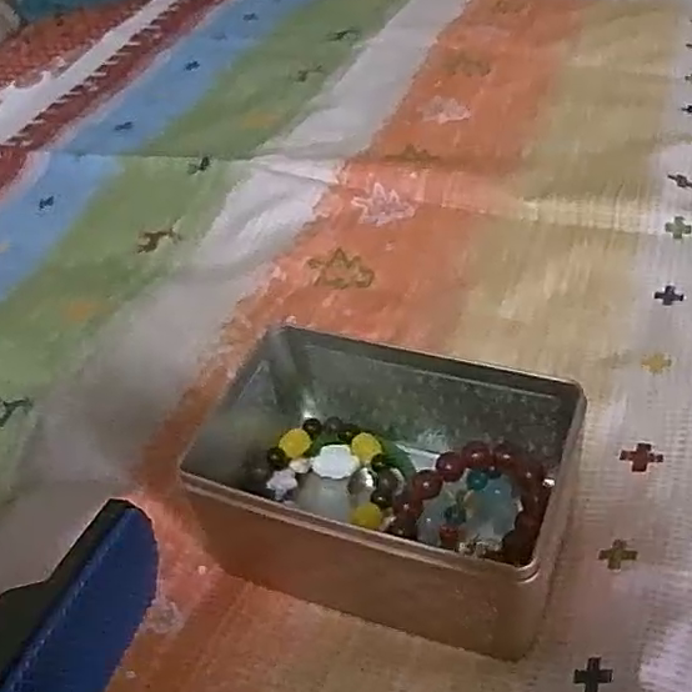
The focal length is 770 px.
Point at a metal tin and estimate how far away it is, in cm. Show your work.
Pixel: (434, 405)
Opposite edges: (343, 611), (413, 351)
Span in the image = sqrt((413 - 343)^2 + (611 - 351)^2) = 269 px
True span: about 11.1 cm
Depth = focal length * true span / span in the image = 770 * 11.1 / 269 = 31.8 cm
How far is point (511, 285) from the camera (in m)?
0.44
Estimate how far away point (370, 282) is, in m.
0.45
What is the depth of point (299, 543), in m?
0.27
